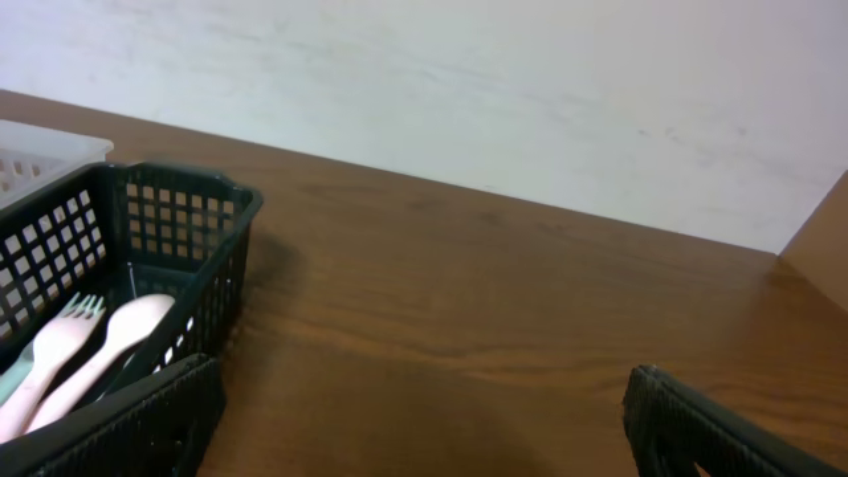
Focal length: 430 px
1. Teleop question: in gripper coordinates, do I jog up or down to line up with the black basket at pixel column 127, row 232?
In the gripper frame, the vertical direction toward the black basket at pixel column 127, row 232 is down.
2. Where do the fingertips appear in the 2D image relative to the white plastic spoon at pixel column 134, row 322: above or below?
The fingertips appear below the white plastic spoon at pixel column 134, row 322 in the 2D image.
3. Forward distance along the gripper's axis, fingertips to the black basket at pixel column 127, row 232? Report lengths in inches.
9.1 in from the fingertips.
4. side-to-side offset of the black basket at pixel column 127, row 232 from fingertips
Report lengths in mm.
229 mm to the left or so.
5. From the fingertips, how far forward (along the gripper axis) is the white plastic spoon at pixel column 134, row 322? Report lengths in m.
Around 0.161 m forward.
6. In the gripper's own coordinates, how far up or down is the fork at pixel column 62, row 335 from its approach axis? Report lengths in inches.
The up/down move of the end effector in its own frame that lines it up with the fork at pixel column 62, row 335 is 3.6 in down.
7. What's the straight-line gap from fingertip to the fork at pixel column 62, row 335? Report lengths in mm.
274 mm in a straight line.
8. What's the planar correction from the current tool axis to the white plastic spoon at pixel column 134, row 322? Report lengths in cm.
Go 19.1 cm to the left and 9.9 cm down.
